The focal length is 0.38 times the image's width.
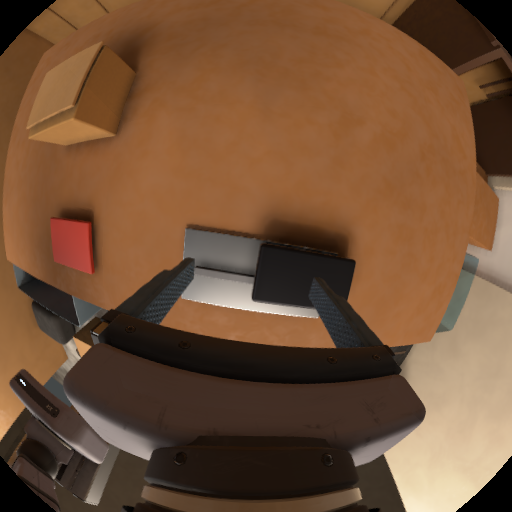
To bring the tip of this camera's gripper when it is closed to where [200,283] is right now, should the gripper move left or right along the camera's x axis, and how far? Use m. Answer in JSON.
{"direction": "left", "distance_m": 0.093}

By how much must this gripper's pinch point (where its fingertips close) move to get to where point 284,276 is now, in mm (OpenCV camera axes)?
(45, 6, 78)

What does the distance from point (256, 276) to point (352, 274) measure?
0.510 feet

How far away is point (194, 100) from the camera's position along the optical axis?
248mm

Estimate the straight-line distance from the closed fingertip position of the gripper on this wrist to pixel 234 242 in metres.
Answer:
0.115

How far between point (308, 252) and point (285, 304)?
0.086m

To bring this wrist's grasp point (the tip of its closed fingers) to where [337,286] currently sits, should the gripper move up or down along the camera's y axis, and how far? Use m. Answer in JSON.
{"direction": "down", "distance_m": 0.024}

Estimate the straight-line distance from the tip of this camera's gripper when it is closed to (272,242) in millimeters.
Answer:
115

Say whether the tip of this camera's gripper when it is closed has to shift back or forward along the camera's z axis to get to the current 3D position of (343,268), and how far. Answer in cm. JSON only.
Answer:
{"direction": "forward", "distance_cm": 8.0}

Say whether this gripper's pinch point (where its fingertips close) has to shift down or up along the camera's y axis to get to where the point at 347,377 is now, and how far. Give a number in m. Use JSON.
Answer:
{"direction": "down", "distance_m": 0.022}

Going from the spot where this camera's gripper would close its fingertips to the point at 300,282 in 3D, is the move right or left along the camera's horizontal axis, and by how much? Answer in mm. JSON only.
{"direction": "right", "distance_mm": 69}

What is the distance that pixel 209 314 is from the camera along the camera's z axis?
1.145 feet

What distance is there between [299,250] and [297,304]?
0.272 feet

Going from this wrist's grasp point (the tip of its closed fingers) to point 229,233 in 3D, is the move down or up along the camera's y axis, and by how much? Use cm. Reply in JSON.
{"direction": "up", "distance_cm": 6.0}

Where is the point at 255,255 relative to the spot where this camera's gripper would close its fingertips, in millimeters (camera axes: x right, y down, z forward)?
(2, -25, 107)

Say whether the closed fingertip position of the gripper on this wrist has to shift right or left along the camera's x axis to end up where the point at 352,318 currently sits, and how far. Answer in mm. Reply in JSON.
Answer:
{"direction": "right", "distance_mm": 72}

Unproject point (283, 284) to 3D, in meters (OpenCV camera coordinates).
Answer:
(0.041, 0.042, 0.286)

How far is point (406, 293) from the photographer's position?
0.346 m

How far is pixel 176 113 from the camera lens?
0.253 meters

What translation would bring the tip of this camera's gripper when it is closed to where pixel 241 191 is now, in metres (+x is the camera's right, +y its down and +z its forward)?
(-0.020, -0.125, 0.086)
